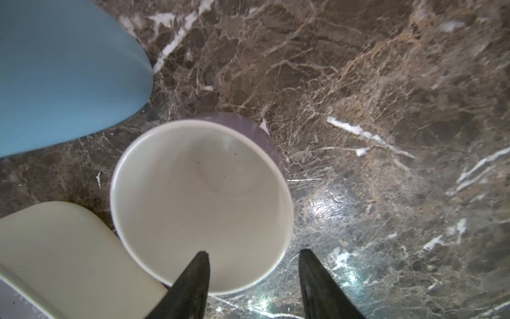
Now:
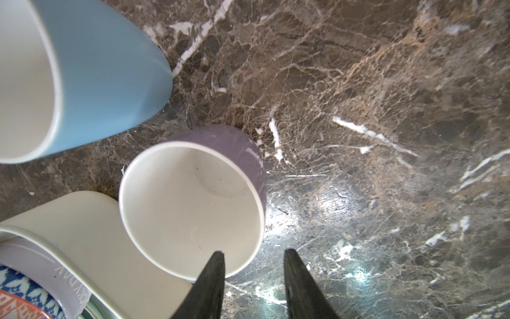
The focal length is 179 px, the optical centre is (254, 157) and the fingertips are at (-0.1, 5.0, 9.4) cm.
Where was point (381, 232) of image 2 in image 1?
[378, 238]
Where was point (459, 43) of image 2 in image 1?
[454, 41]
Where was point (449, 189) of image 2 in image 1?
[445, 192]
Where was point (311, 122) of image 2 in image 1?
[305, 123]
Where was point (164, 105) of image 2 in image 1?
[144, 104]
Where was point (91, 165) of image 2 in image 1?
[61, 172]
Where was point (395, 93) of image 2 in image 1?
[391, 92]
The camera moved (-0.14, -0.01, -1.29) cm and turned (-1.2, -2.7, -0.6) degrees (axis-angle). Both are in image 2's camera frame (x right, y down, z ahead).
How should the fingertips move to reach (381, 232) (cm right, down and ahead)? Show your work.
In image 1: (378, 238)
Lens distortion: small
With the camera's turn undone = (378, 238) rotated by (1.2, 2.7, 0.6) degrees = (389, 238)
Parallax in x = 389 - 381 = 8 px, too small to triangulate
Estimated depth ~ 19.0 cm
Right of the camera ~ 13.4 cm
Down from the camera ~ 7.4 cm
Offset = (right, down, depth) - fingertips = (13.4, 7.4, 19.0) - (-0.1, 5.0, 9.4) = (13.5, 2.4, 9.6) cm
Is that point where the fingertips would close? no
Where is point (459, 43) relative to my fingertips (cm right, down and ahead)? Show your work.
In image 1: (454, 41)
Lens distortion: small
With the camera's turn undone = (454, 41) rotated by (1.2, 2.7, 0.6) degrees = (479, 31)
Parallax in x = 479 - 459 = 20 px
Pixels from centre = 479 - 254 = 225 px
Depth = (focal length * move right - pixels from centre * move ahead) / parallax = (179 * (-0.14) - 225 * (-1.29)) / 20 = (-25.06 - (-290.25)) / 20 = 265.19 / 20 = 13.3 cm
Right of the camera ~ 15.2 cm
Down from the camera ~ -8.0 cm
Offset = (right, down, depth) - fingertips = (15.2, -8.0, 13.3) - (-0.1, 5.0, 9.4) = (15.3, -13.0, 3.9) cm
Is that point where the fingertips would close? no
